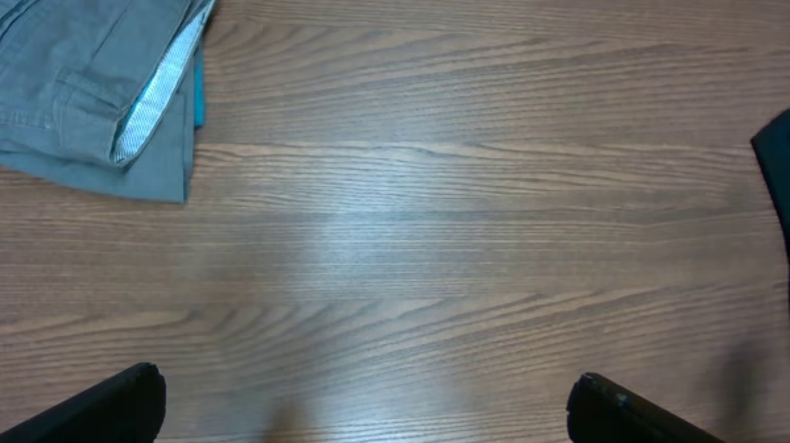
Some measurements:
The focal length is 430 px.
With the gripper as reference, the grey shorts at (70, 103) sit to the left.
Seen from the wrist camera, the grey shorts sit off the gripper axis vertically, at 2 cm up.
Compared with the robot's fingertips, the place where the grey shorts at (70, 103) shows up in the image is higher.
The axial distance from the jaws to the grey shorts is 26 cm.
